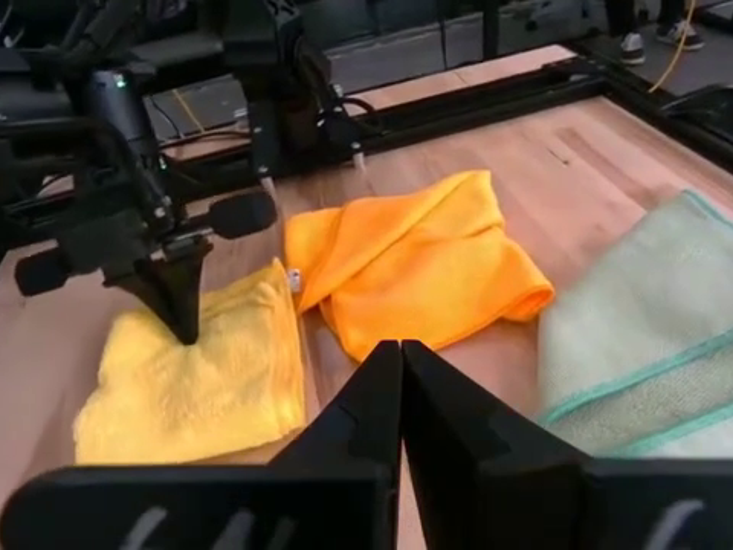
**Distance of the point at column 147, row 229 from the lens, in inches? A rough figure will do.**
Approximately 11 in.

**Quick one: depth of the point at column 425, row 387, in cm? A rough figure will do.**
Approximately 8 cm.

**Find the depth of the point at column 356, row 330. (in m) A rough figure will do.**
Approximately 0.36 m.

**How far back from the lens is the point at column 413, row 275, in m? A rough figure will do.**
Approximately 0.38 m.

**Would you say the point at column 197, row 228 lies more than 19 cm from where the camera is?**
Yep.

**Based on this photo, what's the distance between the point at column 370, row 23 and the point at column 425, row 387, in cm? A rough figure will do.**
Approximately 365 cm.

